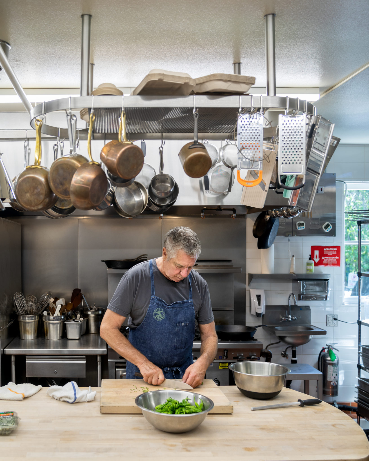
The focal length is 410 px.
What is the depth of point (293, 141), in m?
1.965
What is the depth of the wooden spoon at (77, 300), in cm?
420.3
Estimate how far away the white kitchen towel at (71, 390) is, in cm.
204.5
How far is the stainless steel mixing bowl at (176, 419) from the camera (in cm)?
164.4
